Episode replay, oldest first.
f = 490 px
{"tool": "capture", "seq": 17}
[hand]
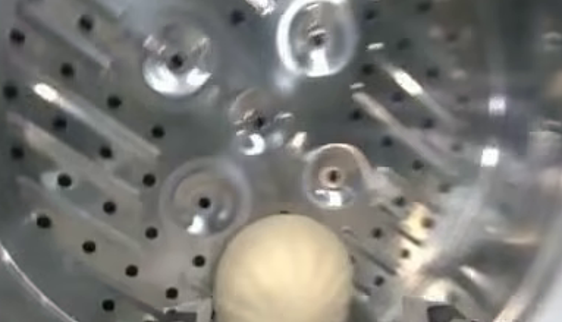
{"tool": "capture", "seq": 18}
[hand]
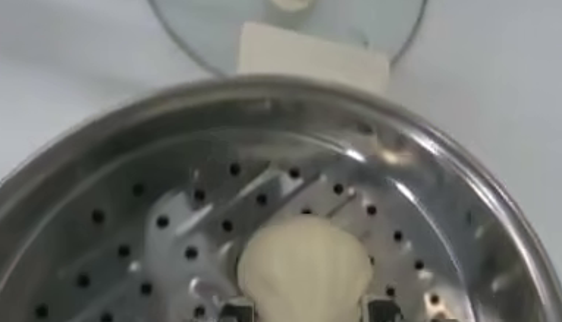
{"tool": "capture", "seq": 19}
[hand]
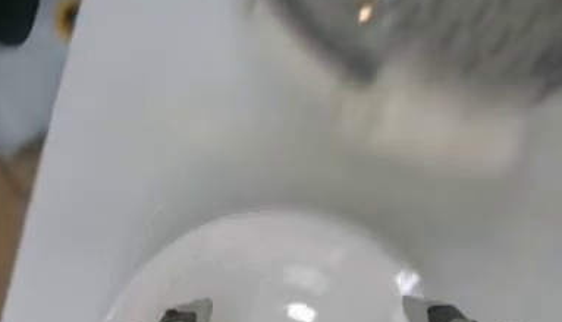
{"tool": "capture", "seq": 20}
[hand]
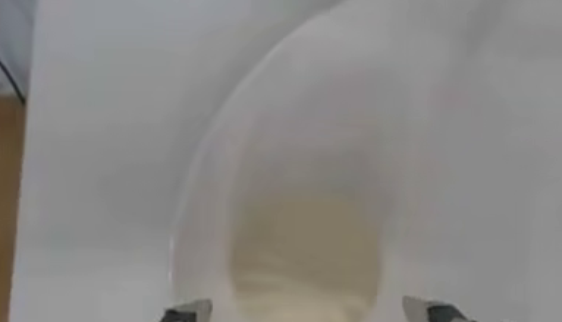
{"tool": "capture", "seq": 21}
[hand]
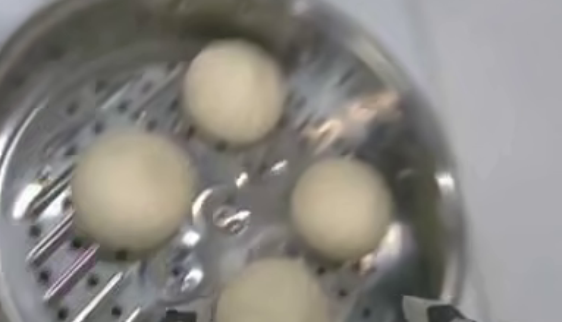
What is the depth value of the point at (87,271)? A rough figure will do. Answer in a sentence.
The distance between the lens and the point at (87,271) is 11 inches.

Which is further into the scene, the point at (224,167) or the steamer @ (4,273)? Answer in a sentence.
Between the point at (224,167) and the steamer @ (4,273), the object deeper in the scene is the point at (224,167).

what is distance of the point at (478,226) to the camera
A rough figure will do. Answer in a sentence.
The picture puts the point at (478,226) at a depth of 24 inches.

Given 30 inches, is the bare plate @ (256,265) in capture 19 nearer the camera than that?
yes

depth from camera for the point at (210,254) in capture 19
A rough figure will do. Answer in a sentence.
The point at (210,254) in capture 19 is at a depth of 16 inches.

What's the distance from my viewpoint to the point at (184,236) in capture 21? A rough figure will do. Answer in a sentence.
The depth at the point at (184,236) in capture 21 is 13 inches.

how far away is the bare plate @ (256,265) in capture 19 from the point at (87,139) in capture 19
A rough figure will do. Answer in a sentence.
From the point at (87,139) in capture 19 to the bare plate @ (256,265) in capture 19 it is 7 inches.

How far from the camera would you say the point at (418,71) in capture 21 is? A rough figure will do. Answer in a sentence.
Judging by eye, the point at (418,71) in capture 21 is 27 inches from the camera.

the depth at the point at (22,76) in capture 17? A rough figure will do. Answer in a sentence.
Measured from the camera, the point at (22,76) in capture 17 is 9 inches away.

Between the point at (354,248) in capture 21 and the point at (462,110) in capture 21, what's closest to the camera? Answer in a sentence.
Of the point at (354,248) in capture 21 and the point at (462,110) in capture 21, the lower depth value goes to the point at (354,248) in capture 21.

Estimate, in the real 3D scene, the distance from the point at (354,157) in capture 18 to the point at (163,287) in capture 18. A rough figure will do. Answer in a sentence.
Between the point at (354,157) in capture 18 and the point at (163,287) in capture 18, the distance is 5 inches.

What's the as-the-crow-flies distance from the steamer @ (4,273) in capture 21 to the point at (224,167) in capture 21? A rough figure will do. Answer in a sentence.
Going straight from the steamer @ (4,273) in capture 21 to the point at (224,167) in capture 21 covers 6 inches.

